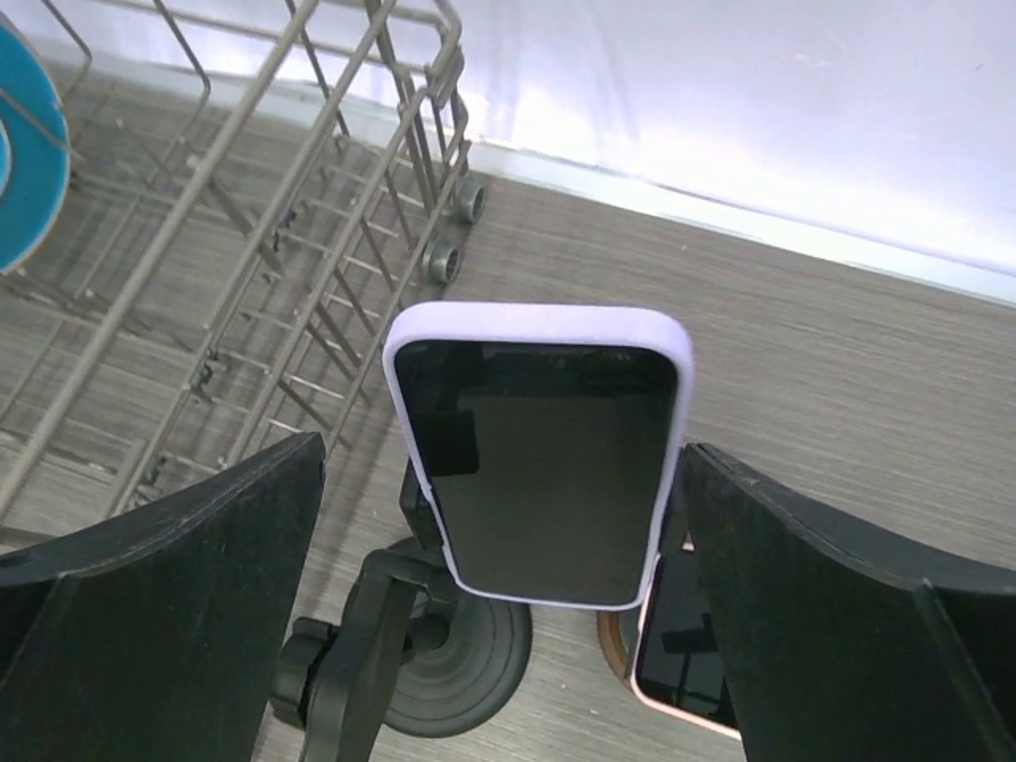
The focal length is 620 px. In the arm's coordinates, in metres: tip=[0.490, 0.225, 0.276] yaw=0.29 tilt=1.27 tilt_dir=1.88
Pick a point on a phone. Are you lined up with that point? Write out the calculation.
Phone: at (542, 411)
Where the gripper would land if lowered straight down: (507, 490)
Error right in the picture ≈ 0.011 m
Error up in the picture ≈ 0.012 m
Picture right, in the arm's axes = (cos(yaw), sin(yaw)) = (cos(0.29), sin(0.29)) = (0.958, 0.286)
Picture up, in the arm's axes = (-sin(yaw), cos(yaw)) = (-0.286, 0.958)
Move = error right × picture right + error up × picture up = 0.011 × (0.958, 0.286) + 0.012 × (-0.286, 0.958) = (0.007, 0.015) m
Target = tip + move = (0.490, 0.225) + (0.007, 0.015) = (0.497, 0.240) m
Length of the move = √(0.007² + 0.015²) = 0.017 m
Lined up (within 0.02 m)? 0.017 < 0.02, so yes
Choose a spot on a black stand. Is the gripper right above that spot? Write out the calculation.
Black stand: at (450, 673)
Where the gripper would land if lowered straight down: (507, 490)
Error right in the picture ≈ -0.041 m
Error up in the picture ≈ -0.059 m
Picture right, in the arm's axes = (cos(yaw), sin(yaw)) = (cos(0.29), sin(0.29)) = (0.958, 0.286)
Picture up, in the arm's axes = (-sin(yaw), cos(yaw)) = (-0.286, 0.958)
Move = error right × picture right + error up × picture up = -0.041 × (0.958, 0.286) + (-0.059) × (-0.286, 0.958) = (-0.022, -0.068) m
Target = tip + move = (0.490, 0.225) + (-0.022, -0.068) = (0.468, 0.157) m
Length of the move = √((-0.022)² + (-0.068)²) = 0.071 m
Lined up (within 0.02 m)? 0.071 ≥ 0.02, so no
